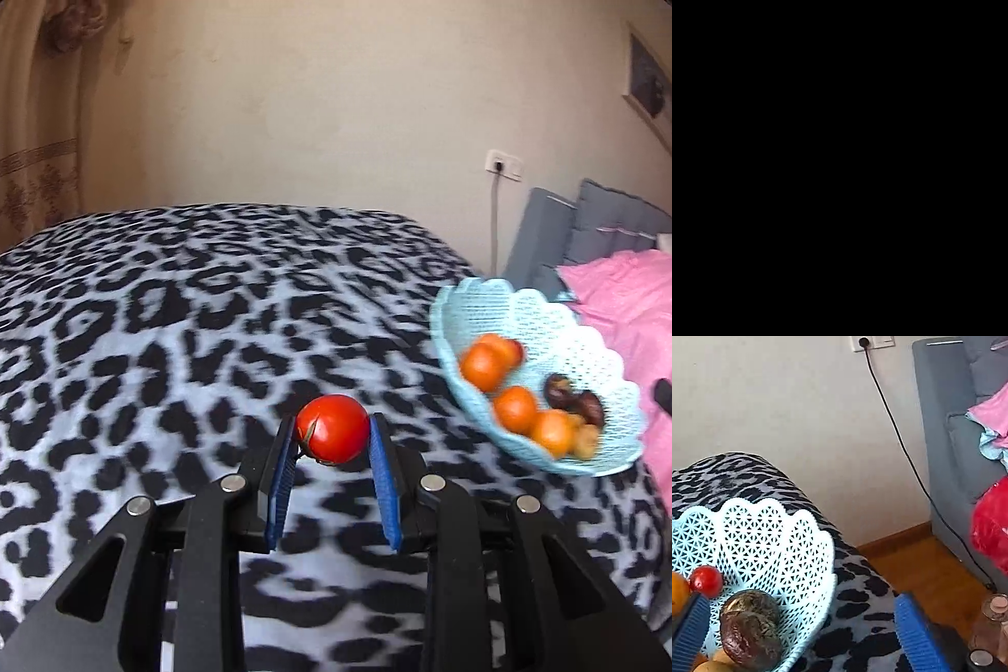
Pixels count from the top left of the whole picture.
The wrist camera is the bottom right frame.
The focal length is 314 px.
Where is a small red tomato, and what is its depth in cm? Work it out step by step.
Pixel: (706, 580)
Edges: (691, 573), (722, 588)
Span in the image = √((722 − 691)² + (588 − 573)²) = 34 px
Physical span ≈ 2.9 cm
Depth = focal length × physical span / span in the image = 314 × 2.9 / 34 = 26.8 cm
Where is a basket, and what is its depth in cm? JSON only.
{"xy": [772, 539], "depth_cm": 26.7}
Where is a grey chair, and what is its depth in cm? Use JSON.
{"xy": [955, 385], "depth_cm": 98.6}
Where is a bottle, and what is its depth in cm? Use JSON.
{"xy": [999, 629], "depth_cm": 69.8}
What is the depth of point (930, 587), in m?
1.109
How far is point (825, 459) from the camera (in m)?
1.150
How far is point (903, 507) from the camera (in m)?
1.307
